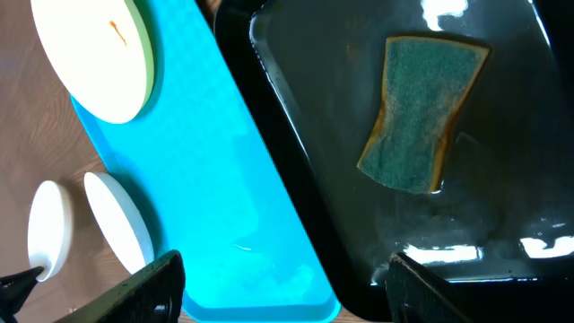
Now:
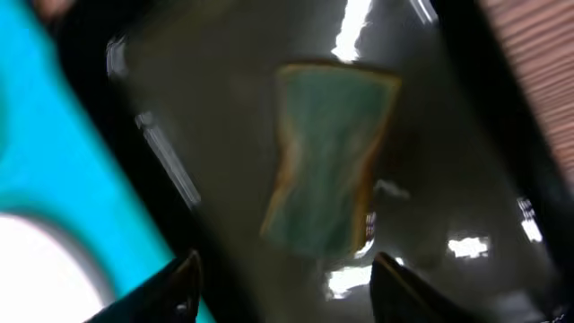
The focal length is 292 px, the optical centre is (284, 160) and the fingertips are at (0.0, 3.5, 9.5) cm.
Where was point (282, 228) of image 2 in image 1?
[373, 165]
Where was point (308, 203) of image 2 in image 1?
[396, 147]
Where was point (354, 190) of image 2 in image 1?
[437, 139]
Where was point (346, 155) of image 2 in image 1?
[434, 110]
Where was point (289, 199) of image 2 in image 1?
[382, 143]
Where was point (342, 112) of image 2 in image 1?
[435, 75]
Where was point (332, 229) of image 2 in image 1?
[414, 170]
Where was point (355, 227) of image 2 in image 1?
[434, 171]
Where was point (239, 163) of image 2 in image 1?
[343, 113]
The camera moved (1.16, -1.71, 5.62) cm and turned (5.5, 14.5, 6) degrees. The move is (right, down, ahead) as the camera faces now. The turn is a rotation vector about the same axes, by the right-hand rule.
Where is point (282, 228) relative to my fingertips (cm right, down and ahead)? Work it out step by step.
In image 1: (373, 165)
Lens distortion: small
Without the rotation = (373, 165) rotated by (-5.5, -14.5, -6) degrees = (298, 187)
Disparity in y = 187 - 228 = -41 px
Pixels from centre = 187 - 160 = 27 px
Depth = (focal length · move down - pixels from centre · move ahead) / disparity = (292 · (-1.71) - 27 · 5.62) / (-41) = (-499.32 - 151.74) / (-41) = -651.06 / (-41) = 15.9 cm
Right of the camera = (x - centre x) · depth / focal length = (282 - 284) · 15.9 / 292 = -0.1 cm
Down from the camera = (y - centre y) · depth / focal length = (228 - 160) · 15.9 / 292 = 3.7 cm
From the fingertips = (right, down, depth) - fingertips = (-0.1, 3.7, 15.9) - (0.0, 3.5, 9.5) = (-0.1, 0.2, 6.4) cm
Between the fingers? no
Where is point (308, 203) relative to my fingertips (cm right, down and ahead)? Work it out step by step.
In image 1: (396, 147)
Lens distortion: small
Without the rotation = (396, 147) rotated by (-5.5, -14.5, -6) degrees = (317, 168)
Disparity in y = 168 - 203 = -35 px
Pixels from centre = 168 - 160 = 8 px
Depth = (focal length · move down - pixels from centre · move ahead) / disparity = (292 · (-1.71) - 8 · 5.62) / (-35) = (-499.32 - 44.96) / (-35) = -544.28 / (-35) = 15.6 cm
Right of the camera = (x - centre x) · depth / focal length = (308 - 284) · 15.6 / 292 = 1.3 cm
Down from the camera = (y - centre y) · depth / focal length = (203 - 160) · 15.6 / 292 = 2.3 cm
From the fingertips = (right, down, depth) - fingertips = (1.3, 2.3, 15.6) - (0.0, 3.5, 9.5) = (1.3, -1.2, 6.1) cm
Between the fingers? no
